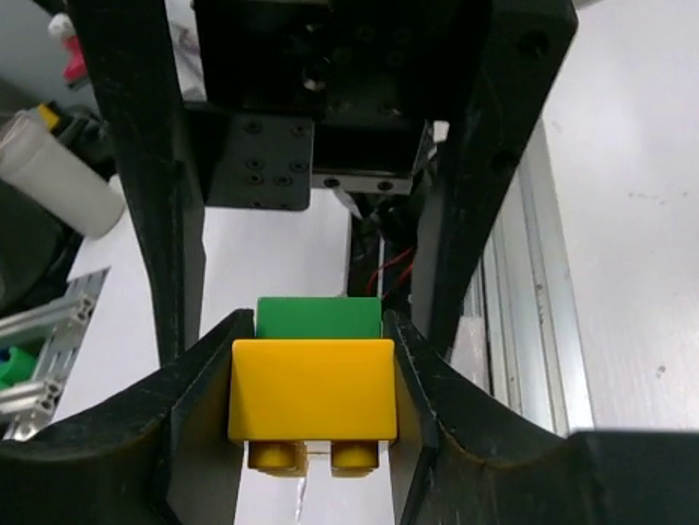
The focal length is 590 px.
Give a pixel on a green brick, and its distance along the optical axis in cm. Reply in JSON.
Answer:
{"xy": [320, 317], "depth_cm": 14.0}

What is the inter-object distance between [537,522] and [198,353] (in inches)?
3.17

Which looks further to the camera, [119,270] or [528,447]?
[119,270]

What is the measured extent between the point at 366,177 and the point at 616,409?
0.259 meters

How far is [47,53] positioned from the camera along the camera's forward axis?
254.8cm

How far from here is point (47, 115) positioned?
2.513m

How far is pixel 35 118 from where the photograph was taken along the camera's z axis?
78.3 centimetres

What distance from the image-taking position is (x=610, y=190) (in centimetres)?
46.6

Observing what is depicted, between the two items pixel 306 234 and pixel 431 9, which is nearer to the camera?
pixel 431 9

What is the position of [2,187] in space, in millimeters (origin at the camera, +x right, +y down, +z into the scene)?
(-1106, -237, 1846)

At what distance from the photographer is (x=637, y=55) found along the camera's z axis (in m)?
0.533

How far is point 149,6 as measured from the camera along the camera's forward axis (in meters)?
0.135

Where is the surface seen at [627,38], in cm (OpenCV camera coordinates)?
(26.2, -21.1, 55.1)

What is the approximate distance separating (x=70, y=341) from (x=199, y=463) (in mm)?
729

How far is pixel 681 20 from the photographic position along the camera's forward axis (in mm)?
529

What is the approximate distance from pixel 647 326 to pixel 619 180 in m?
0.132

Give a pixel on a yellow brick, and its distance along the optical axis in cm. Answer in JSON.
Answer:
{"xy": [311, 389], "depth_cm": 11.3}

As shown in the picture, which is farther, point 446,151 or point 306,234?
point 306,234

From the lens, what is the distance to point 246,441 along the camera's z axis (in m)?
0.115
